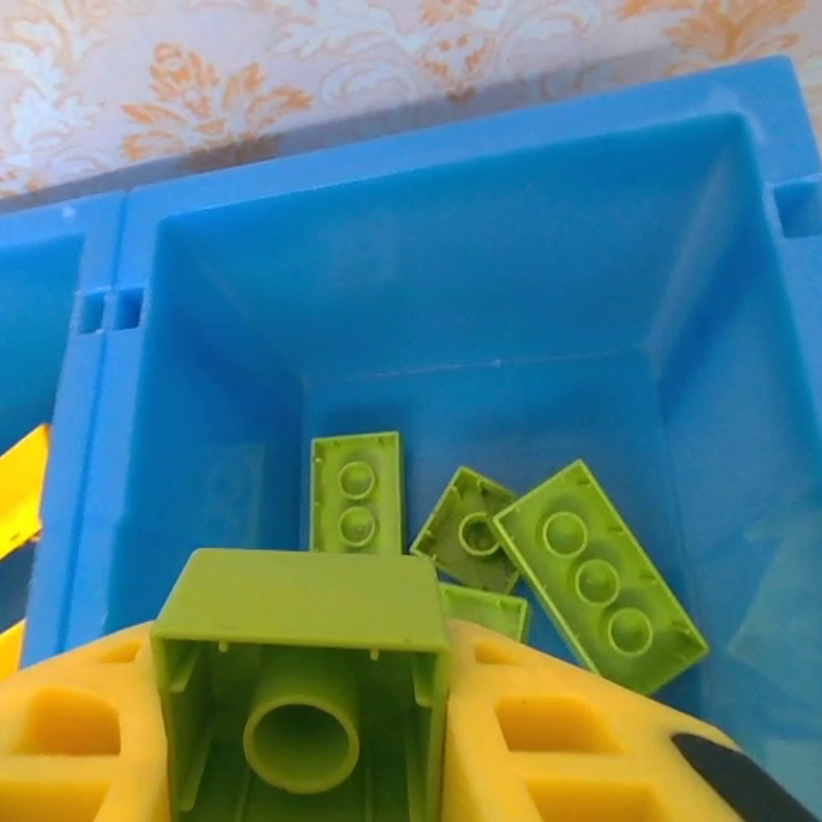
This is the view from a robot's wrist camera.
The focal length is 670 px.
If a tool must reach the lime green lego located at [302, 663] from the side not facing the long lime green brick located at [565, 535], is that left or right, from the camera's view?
left
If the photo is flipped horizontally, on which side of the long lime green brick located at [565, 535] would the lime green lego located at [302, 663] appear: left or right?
right
